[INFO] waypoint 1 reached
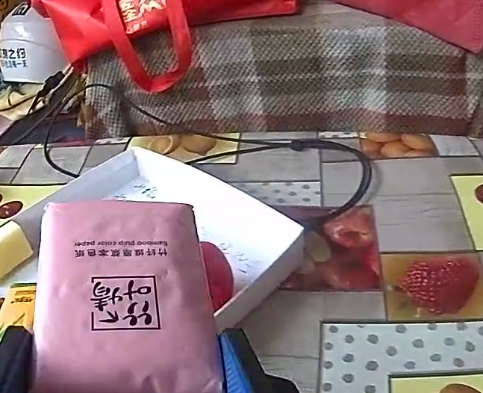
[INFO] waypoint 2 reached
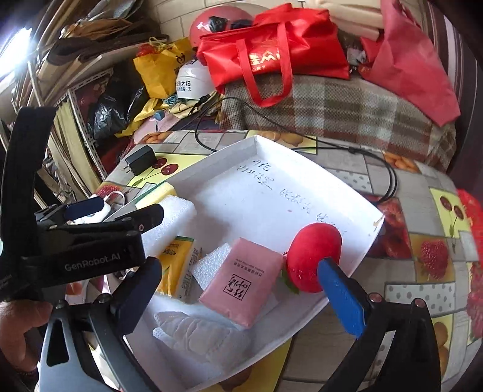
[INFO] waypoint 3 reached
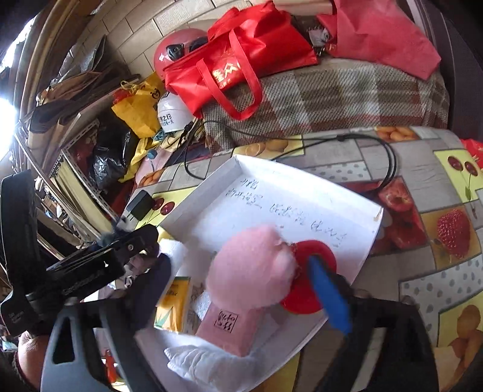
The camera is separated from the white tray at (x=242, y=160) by 0.309 m.
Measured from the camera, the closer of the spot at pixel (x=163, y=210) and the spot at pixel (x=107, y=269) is the spot at pixel (x=107, y=269).
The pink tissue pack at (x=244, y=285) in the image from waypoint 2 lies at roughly 0.141 m from the camera.
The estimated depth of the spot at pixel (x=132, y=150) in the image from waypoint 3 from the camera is 0.720 m.
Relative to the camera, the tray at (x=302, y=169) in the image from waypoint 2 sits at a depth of 0.262 m.
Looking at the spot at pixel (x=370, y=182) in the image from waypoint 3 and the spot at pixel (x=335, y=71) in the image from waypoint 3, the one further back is the spot at pixel (x=335, y=71) in the image from waypoint 3.
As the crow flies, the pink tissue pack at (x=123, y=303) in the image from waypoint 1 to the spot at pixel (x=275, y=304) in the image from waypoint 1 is 0.289 m.
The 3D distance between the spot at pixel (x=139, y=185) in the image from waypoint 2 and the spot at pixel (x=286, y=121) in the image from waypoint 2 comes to 0.411 m.
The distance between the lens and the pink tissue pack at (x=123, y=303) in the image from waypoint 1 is 0.114 m.
